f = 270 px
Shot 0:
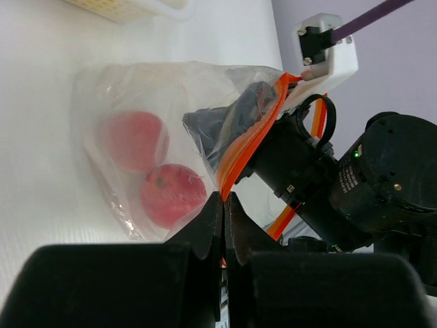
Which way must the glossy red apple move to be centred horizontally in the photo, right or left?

right

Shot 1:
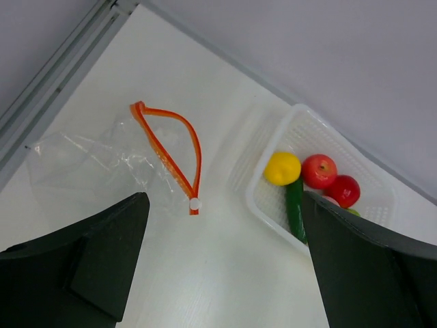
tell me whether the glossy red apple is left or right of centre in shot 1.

right

